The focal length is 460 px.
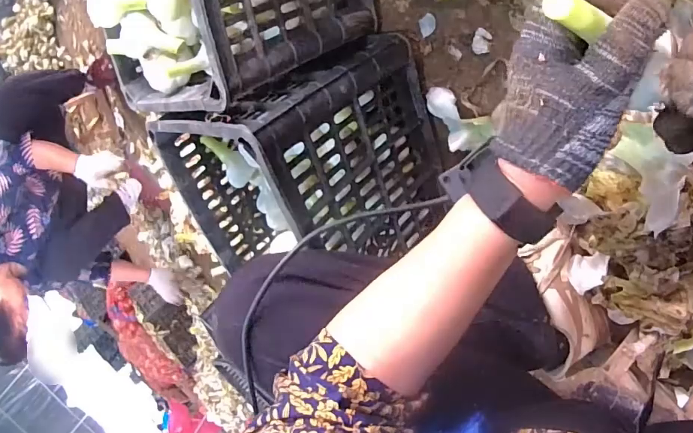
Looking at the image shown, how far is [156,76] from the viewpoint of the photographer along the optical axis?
0.491 meters

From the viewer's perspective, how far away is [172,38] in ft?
1.519

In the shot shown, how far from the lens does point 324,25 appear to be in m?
0.465

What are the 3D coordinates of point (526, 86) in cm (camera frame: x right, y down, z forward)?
(8.8, -6.6, 21.3)

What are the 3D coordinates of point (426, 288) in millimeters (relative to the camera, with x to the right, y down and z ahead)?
(42, 39, 246)

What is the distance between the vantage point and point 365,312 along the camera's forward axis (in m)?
0.266

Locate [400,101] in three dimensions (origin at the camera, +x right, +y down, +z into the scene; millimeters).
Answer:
(59, -132, 521)

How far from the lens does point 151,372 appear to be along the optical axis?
2.526 metres

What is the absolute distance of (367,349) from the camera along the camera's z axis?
0.256 metres

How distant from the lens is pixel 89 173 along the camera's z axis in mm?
1089

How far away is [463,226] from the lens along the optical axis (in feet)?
0.797

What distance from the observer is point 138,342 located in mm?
2308
